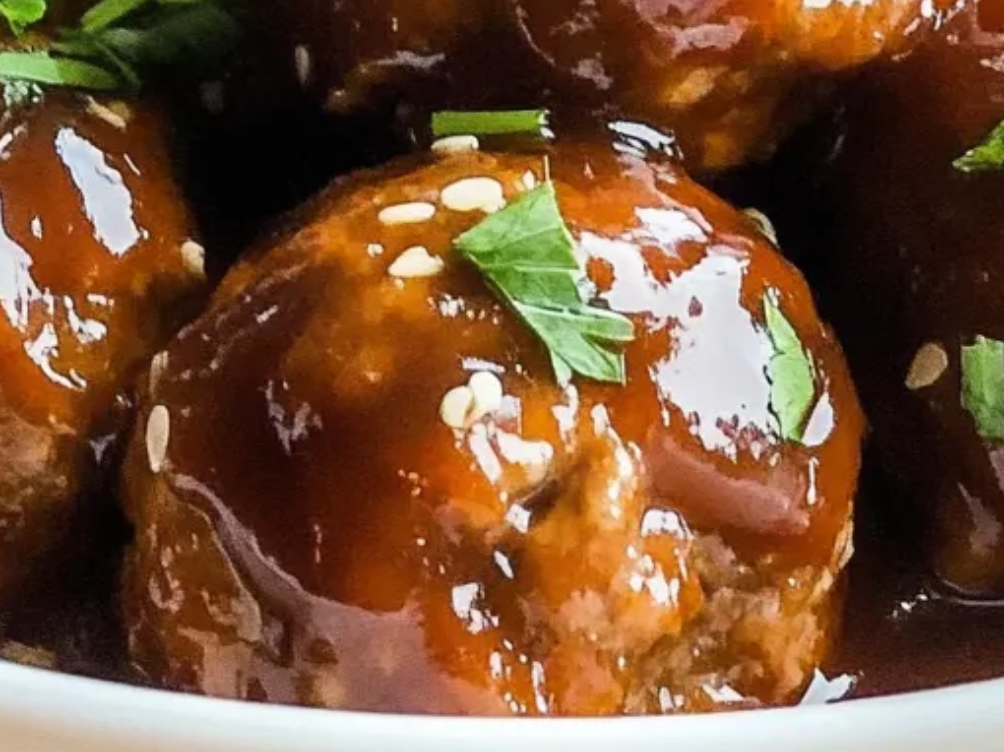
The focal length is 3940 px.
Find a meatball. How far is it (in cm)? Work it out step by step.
Position in the image: (495, 459)
Opposite edges: (125, 491), (857, 424)
Span in the image = √((857 − 125)² + (491 − 424)²) = 735 px
Actual span ≈ 3.8 cm
Distance = focal length × actual span / span in the image = 3940 × 3.8 / 735 = 20.4 cm
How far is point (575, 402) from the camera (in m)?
0.202
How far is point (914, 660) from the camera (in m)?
0.217
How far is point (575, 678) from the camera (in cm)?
20.0
